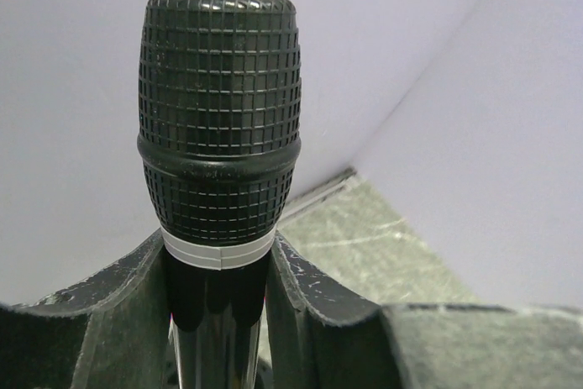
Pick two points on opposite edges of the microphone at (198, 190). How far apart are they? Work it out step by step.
Actual size ≈ 3.9 cm
Edge pixels: (149, 190), (288, 192)
Size in the image = √((288 - 149)² + (192 - 190)²) = 139 px
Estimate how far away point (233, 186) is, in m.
0.091
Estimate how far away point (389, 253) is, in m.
0.719
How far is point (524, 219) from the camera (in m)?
0.600
